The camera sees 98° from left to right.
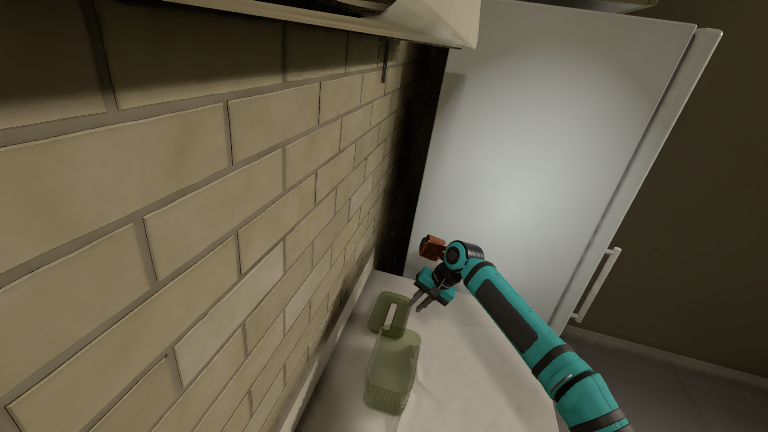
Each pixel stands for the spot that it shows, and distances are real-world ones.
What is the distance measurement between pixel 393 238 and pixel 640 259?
4.738 feet

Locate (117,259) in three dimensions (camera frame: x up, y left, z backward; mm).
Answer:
(-30, 184, -231)

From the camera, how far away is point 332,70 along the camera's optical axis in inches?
20.13

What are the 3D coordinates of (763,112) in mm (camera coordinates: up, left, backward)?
(471, -1726, -1527)

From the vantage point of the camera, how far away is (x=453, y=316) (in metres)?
1.08

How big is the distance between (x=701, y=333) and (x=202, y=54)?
9.431 feet

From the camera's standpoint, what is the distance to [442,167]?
1129 mm

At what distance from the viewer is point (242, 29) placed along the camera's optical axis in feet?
0.98

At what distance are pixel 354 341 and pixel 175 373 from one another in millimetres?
662

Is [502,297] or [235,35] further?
[502,297]

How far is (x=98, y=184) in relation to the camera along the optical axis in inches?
8.12

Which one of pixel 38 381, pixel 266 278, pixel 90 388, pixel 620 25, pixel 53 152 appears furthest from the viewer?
pixel 620 25

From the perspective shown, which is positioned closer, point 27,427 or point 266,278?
point 27,427

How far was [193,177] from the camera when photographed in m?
0.28

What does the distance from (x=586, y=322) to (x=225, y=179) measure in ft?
8.25

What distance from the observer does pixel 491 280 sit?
0.78 m

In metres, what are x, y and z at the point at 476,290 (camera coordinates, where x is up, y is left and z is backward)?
(-0.177, -0.220, -0.797)

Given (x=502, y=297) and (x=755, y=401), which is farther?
(x=755, y=401)

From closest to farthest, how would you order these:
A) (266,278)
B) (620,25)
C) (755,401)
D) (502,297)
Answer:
(266,278), (502,297), (620,25), (755,401)

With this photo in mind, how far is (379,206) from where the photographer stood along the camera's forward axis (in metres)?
1.19

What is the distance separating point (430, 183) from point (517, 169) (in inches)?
11.14

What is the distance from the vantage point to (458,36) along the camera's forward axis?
6.9cm

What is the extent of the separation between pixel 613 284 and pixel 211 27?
2429mm
